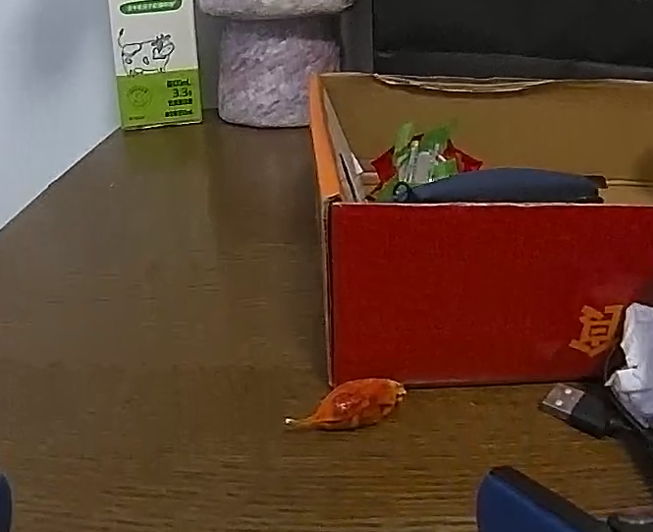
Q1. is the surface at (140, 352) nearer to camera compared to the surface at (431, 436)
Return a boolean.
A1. false

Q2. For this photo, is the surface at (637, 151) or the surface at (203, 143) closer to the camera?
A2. the surface at (637, 151)

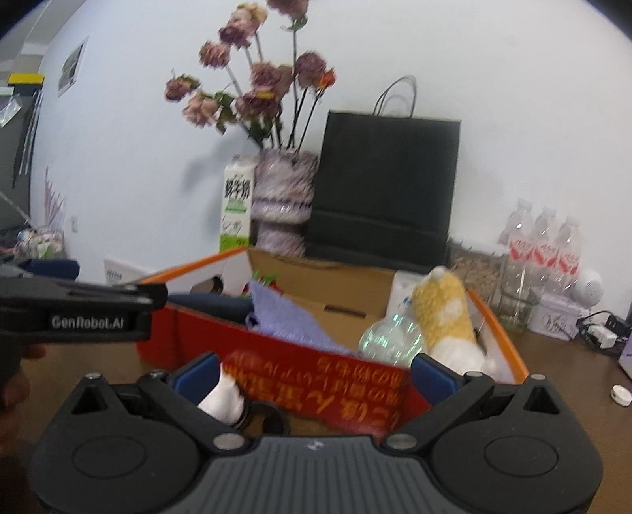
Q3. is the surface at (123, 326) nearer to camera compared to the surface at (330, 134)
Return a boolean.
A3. true

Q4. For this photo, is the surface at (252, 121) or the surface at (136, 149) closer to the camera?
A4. the surface at (252, 121)

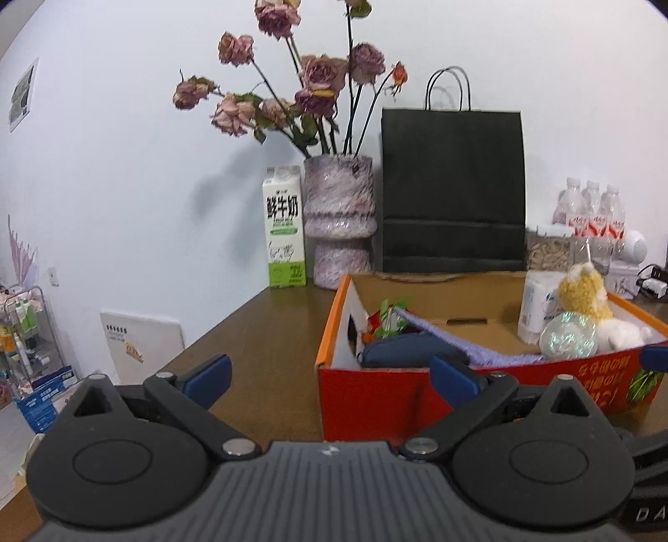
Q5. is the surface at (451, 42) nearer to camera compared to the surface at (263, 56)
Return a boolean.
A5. true

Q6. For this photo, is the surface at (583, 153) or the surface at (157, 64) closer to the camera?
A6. the surface at (583, 153)

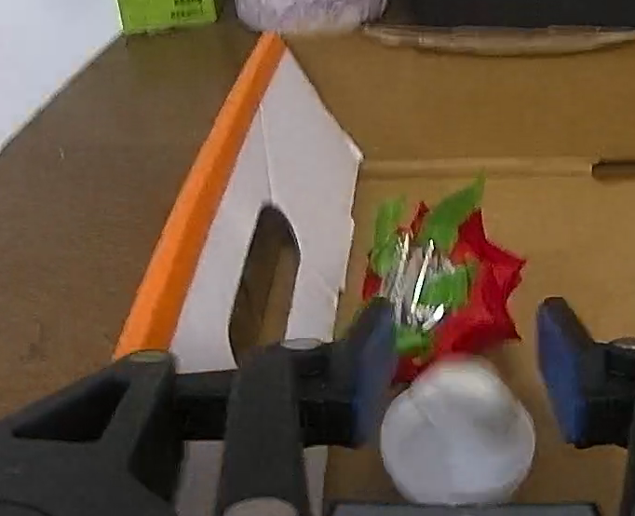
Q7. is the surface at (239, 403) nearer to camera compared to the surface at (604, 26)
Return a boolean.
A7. true

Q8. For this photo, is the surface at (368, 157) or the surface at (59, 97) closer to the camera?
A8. the surface at (368, 157)

